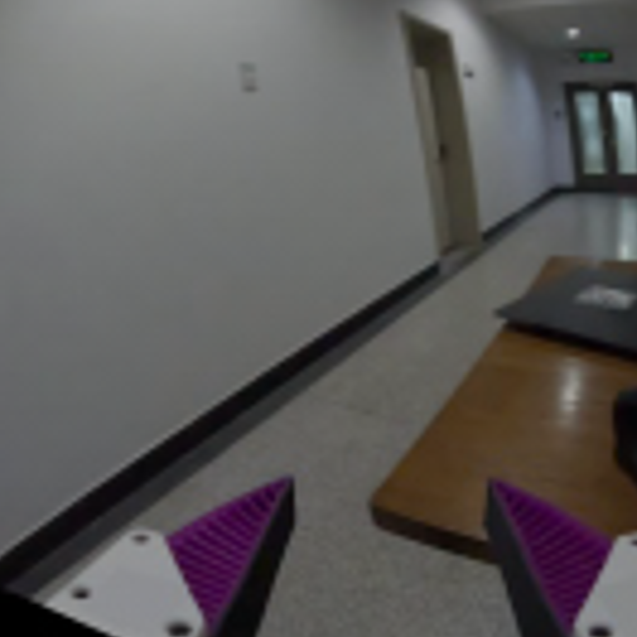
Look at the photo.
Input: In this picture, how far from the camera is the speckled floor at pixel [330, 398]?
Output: 1.923 metres
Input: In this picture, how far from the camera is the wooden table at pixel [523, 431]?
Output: 0.342 metres
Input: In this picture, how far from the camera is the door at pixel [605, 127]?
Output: 4.933 metres
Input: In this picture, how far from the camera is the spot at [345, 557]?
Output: 1.059 metres
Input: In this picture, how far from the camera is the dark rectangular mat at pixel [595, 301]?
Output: 0.524 metres
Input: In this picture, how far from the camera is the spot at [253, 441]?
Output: 1.744 metres
